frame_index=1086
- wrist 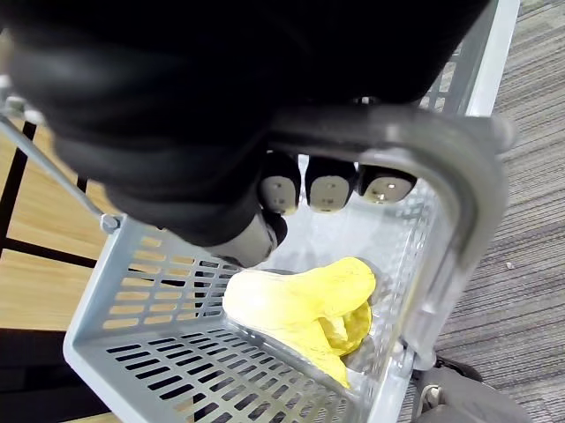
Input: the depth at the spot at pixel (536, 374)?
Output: ~43.1 cm.
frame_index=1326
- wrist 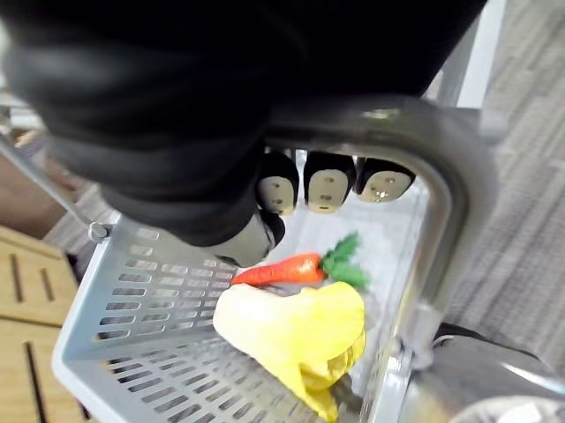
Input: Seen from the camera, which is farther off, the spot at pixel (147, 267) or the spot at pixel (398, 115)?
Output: The spot at pixel (147, 267).
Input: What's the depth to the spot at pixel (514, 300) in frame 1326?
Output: ~52.5 cm.
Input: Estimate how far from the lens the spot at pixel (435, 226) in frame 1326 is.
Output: ~7.9 cm.
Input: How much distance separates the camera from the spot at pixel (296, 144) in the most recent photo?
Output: ~7.1 cm.
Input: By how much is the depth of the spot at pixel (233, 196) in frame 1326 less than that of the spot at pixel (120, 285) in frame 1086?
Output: 19.8 cm.
